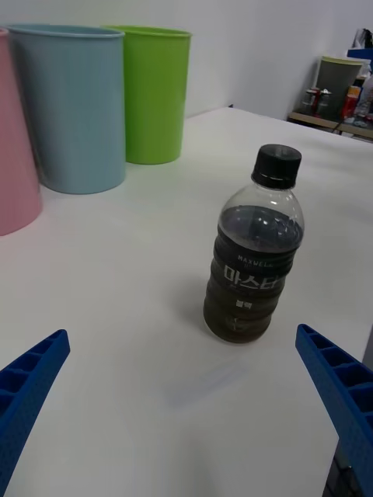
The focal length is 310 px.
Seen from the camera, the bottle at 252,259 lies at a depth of 23.1 centimetres.
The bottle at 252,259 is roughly 6.3 centimetres across.
